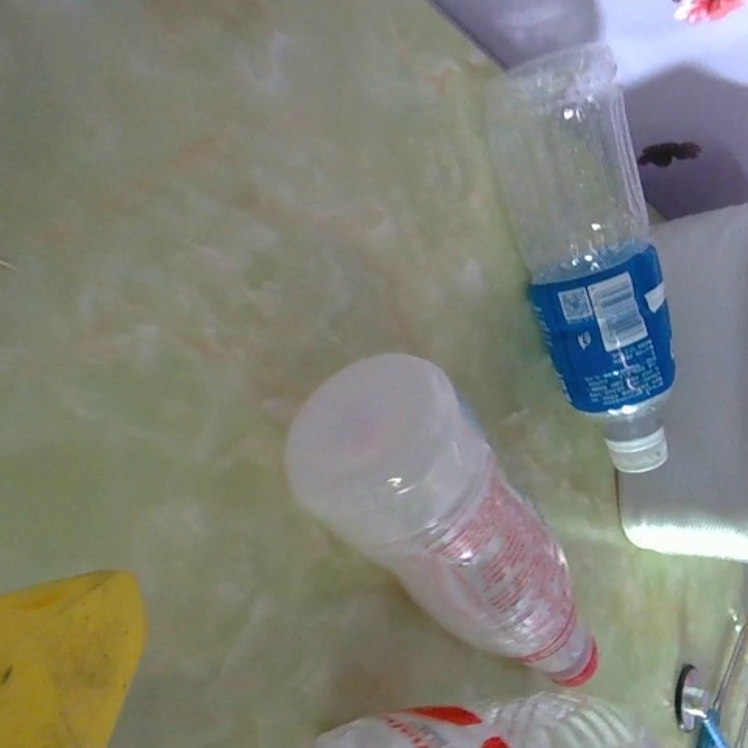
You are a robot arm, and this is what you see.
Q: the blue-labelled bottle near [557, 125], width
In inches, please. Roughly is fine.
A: 2
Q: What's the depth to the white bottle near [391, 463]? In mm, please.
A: 158
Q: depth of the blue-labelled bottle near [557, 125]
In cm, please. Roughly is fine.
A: 27
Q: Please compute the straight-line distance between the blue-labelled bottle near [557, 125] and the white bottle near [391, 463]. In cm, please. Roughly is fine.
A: 18
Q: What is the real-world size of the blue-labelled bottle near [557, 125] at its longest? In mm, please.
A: 207
